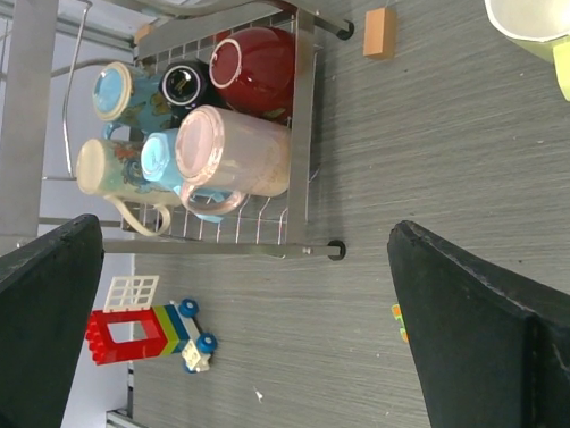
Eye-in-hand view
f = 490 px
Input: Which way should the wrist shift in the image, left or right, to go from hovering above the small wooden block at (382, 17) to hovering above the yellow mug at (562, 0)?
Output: right
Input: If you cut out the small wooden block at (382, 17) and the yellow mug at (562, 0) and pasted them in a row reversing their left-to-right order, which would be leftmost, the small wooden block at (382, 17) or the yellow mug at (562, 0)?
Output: the yellow mug
